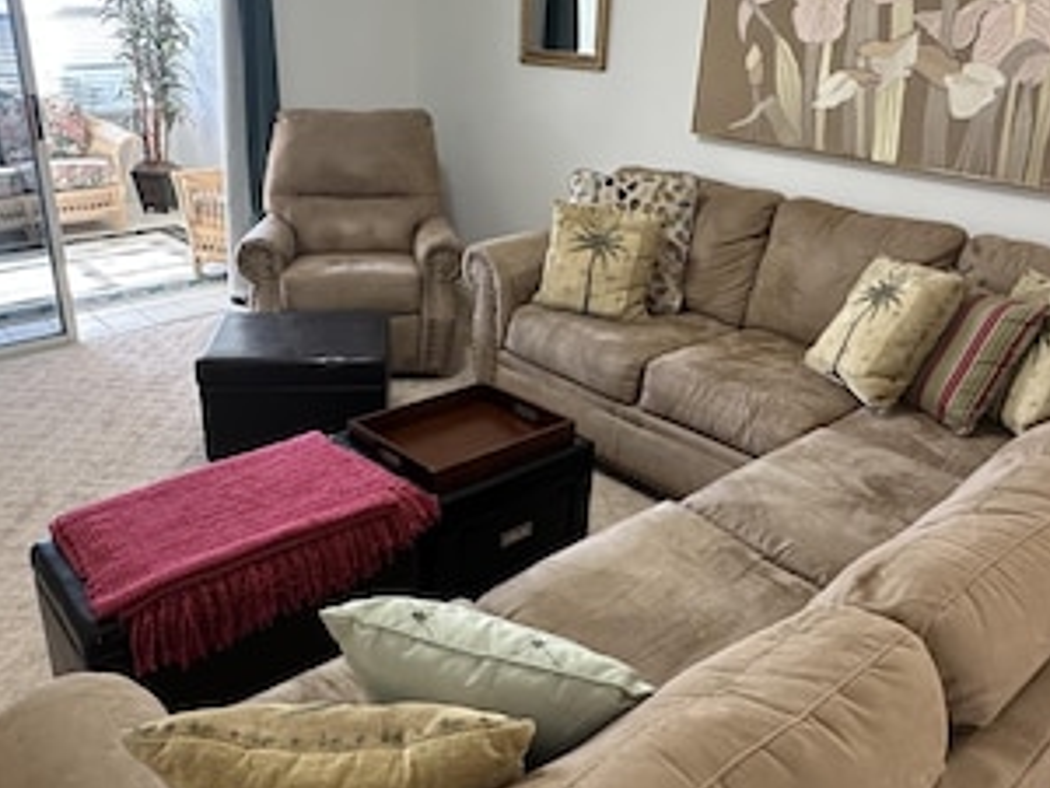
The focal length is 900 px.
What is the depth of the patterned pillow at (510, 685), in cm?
103.7
